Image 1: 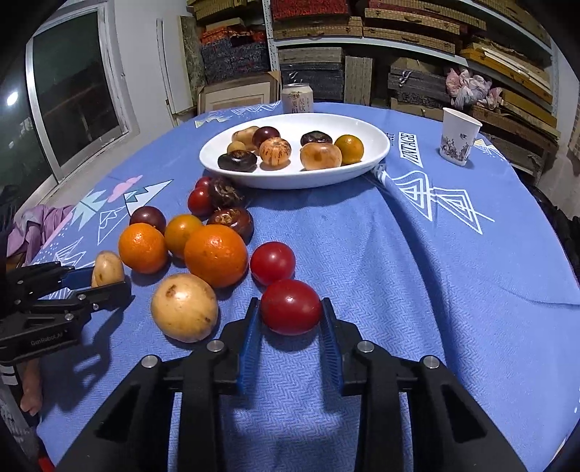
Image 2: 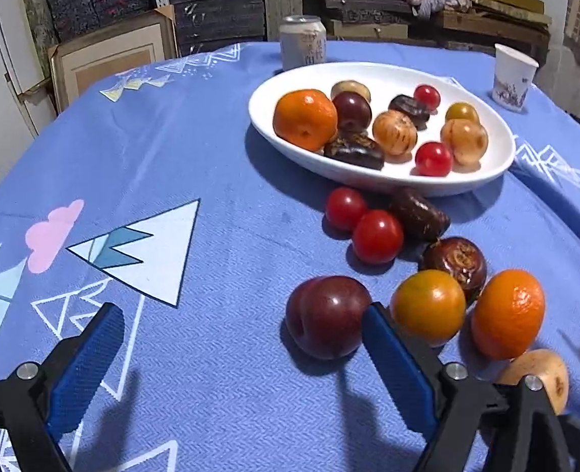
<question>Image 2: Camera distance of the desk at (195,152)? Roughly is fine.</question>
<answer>The estimated depth of the desk at (195,152) from the camera is 28 centimetres.</answer>
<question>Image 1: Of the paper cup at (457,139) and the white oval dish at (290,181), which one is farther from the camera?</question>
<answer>Of the white oval dish at (290,181) and the paper cup at (457,139), the one sitting further away is the paper cup.</answer>
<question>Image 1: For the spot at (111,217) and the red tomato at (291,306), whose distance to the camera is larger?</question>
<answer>Checking the spot at (111,217) against the red tomato at (291,306), the farther from the camera turns out to be the spot at (111,217).</answer>
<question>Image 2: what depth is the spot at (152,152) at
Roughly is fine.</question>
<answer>The spot at (152,152) sits 28 centimetres from the camera.</answer>
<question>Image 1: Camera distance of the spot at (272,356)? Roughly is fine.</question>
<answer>Seen from the camera, the spot at (272,356) lies at a depth of 12 centimetres.</answer>
